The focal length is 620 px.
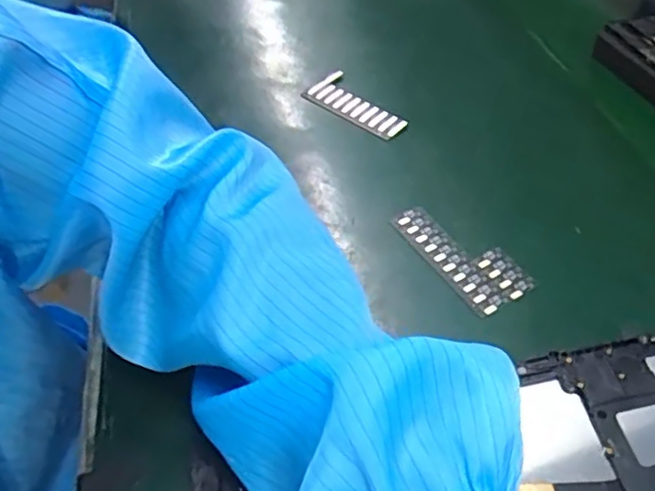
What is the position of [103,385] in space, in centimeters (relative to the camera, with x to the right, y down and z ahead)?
(-11.7, 7.5, 34.9)

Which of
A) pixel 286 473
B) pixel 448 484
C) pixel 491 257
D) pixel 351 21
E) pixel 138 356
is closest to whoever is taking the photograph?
pixel 448 484

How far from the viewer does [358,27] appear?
1037mm

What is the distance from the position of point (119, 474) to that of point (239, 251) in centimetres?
13.5

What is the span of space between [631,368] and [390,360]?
0.15m

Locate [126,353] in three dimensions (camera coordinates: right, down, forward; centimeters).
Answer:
(-9.7, 5.3, 32.0)

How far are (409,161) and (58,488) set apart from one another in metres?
0.68

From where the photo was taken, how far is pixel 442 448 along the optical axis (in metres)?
0.20

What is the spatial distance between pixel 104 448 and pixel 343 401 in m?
0.18

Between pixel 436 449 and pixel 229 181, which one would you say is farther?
pixel 229 181

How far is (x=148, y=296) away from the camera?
313 mm

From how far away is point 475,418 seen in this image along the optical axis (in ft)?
0.68

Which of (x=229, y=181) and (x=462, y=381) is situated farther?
(x=229, y=181)

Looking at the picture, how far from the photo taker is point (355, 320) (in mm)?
249

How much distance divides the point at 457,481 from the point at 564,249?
20.91 inches

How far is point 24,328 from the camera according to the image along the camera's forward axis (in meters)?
0.32

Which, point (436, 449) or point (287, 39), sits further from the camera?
point (287, 39)

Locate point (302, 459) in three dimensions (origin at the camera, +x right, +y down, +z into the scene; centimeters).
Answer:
(-0.8, 7.7, 22.6)

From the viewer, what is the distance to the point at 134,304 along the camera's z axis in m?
0.31

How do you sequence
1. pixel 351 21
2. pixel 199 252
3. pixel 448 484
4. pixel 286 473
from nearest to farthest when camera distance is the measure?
pixel 448 484, pixel 286 473, pixel 199 252, pixel 351 21

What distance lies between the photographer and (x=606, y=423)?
0.27 m

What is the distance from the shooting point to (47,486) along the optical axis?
1.225 ft

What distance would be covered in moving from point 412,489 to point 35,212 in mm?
195
